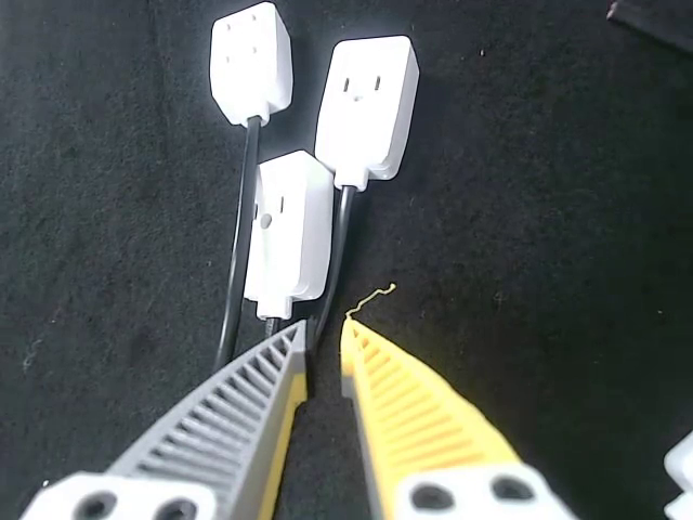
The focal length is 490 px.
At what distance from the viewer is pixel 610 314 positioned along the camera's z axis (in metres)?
0.14

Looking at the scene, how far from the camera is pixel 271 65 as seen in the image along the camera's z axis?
7.34 inches

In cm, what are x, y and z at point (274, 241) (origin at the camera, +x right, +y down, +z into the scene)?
(-2.0, -0.4, 16.0)

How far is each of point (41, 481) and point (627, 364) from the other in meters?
0.20

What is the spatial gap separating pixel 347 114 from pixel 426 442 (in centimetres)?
11.4

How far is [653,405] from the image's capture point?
132mm

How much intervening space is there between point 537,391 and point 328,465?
0.07 m

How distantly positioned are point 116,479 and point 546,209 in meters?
0.14

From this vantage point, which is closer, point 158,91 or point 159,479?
point 159,479

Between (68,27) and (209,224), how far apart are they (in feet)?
0.53

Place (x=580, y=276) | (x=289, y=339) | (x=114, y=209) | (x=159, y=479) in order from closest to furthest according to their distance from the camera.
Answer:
(x=159, y=479), (x=289, y=339), (x=580, y=276), (x=114, y=209)

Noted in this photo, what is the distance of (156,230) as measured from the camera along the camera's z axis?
20.4 cm

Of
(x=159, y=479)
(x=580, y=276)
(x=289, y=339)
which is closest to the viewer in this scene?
(x=159, y=479)

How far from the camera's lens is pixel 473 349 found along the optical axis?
0.15 m

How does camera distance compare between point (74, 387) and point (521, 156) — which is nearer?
point (521, 156)

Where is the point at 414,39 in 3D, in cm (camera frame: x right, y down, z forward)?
(3.1, -8.4, 19.4)

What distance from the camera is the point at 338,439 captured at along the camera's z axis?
15.5 centimetres

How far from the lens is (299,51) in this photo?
0.693 ft

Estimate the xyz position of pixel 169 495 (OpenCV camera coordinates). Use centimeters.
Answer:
(-2.3, 3.4, 7.0)

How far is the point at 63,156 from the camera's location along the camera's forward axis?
236 millimetres

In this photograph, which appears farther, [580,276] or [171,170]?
[171,170]

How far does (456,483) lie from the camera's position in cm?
8.1

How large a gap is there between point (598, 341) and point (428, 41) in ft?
0.41
